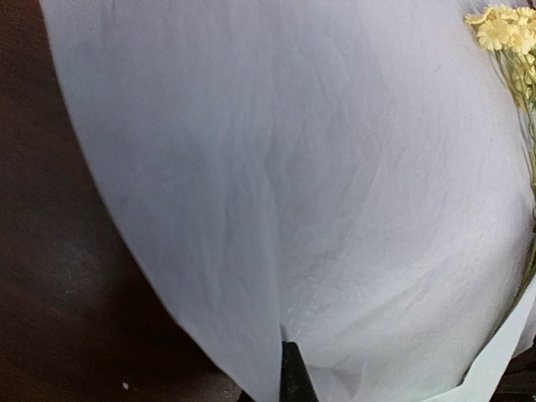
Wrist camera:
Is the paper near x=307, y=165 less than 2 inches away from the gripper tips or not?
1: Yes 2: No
2

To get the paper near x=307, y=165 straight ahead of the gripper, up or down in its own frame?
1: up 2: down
1

